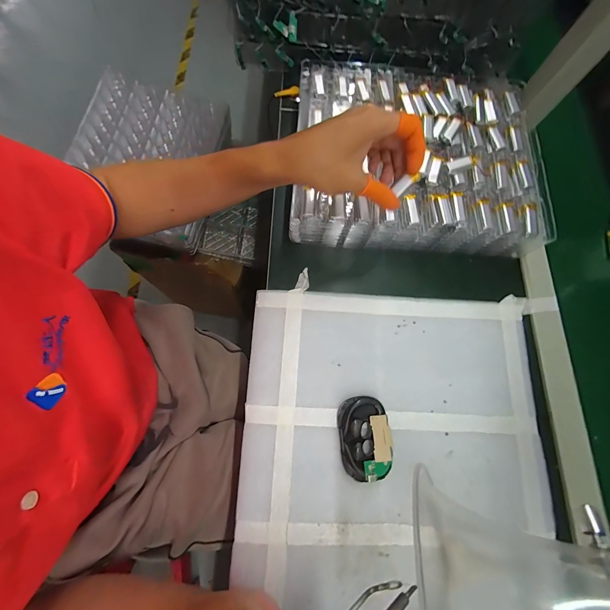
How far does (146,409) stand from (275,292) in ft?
0.79

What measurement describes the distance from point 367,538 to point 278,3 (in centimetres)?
68.5

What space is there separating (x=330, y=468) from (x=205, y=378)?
0.24m

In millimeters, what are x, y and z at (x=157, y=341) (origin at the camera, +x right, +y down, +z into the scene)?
(-230, 57, 448)

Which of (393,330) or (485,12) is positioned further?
(485,12)

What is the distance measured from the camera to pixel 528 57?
0.44 metres

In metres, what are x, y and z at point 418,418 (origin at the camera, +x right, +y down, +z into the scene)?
(0.129, 0.130, 0.328)

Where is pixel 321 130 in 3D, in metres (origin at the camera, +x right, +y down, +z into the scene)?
(0.014, -0.148, 0.243)

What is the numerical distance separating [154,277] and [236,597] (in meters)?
0.69

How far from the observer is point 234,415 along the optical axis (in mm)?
462

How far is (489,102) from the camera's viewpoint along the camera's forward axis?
38.8cm

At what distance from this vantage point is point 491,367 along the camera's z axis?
0.34 meters

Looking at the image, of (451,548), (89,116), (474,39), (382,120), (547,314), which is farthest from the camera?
(89,116)

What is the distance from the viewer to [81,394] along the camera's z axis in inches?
9.97

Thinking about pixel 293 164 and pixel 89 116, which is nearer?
pixel 293 164

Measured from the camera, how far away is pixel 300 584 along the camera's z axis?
0.28m

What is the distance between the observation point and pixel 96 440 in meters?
0.28

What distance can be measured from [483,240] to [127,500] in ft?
1.83

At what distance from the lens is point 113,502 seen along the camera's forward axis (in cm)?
35.4

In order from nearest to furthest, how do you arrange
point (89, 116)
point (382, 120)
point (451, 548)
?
point (382, 120) < point (451, 548) < point (89, 116)

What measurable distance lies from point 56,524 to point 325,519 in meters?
0.24

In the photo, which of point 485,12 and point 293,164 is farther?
point 485,12

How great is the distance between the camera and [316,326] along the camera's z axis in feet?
1.16
